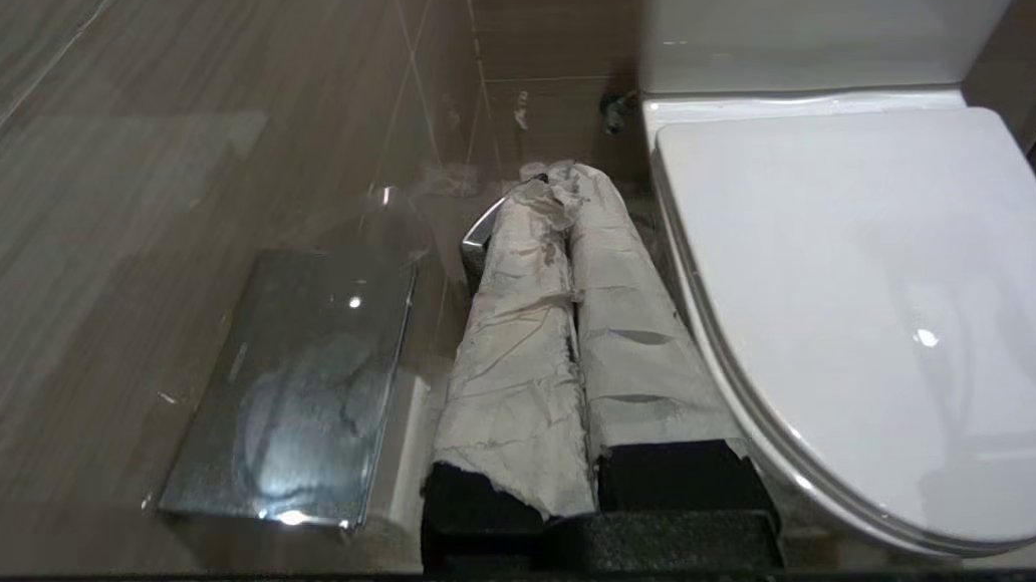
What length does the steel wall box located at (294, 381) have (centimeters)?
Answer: Around 16.1 cm, longest side.
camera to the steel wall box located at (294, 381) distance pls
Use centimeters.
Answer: I'd say 35.5 cm.
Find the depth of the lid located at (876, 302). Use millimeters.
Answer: Approximately 622 mm.
